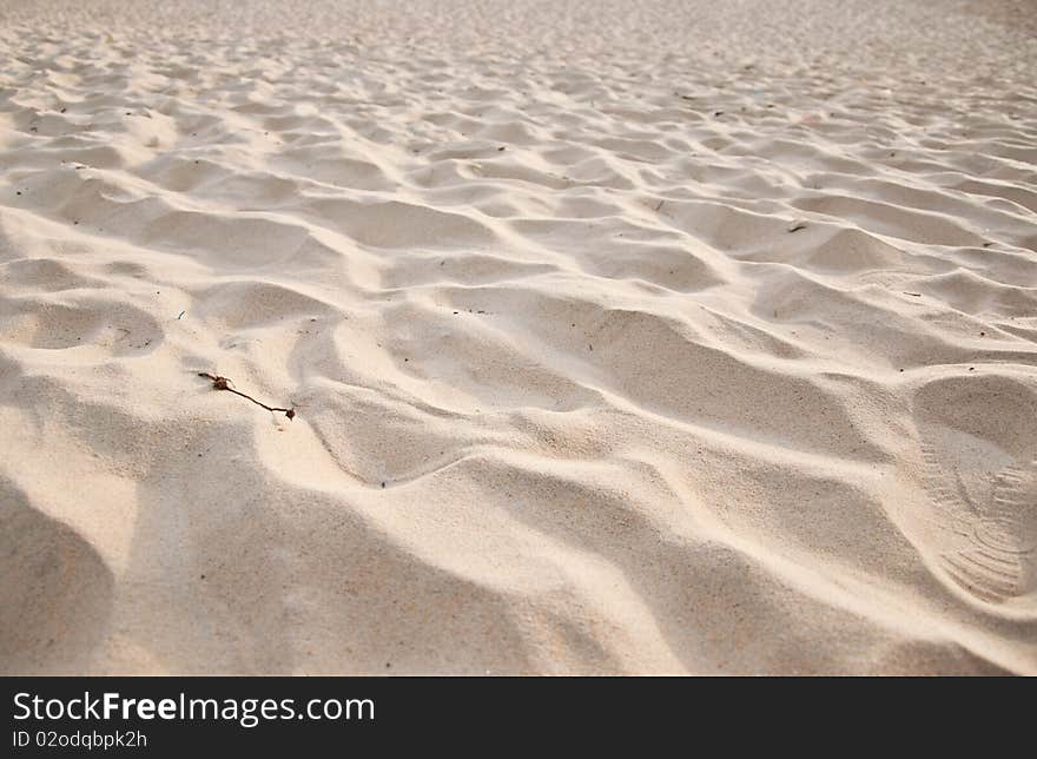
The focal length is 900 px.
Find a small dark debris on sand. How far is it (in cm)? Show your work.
Position in the image: (228, 387)
Edge pixels: (198, 373), (294, 417)
Size in the image = sqrt((294 - 198)**2 + (417 - 373)**2) = 106 px
Real size ~ 10.0 cm
Distance = focal length * real size / size in the image = 900 * 10.0 / 106 = 84.9 cm
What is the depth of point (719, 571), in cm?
69.2
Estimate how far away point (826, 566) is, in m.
0.712
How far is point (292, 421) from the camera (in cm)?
82.6
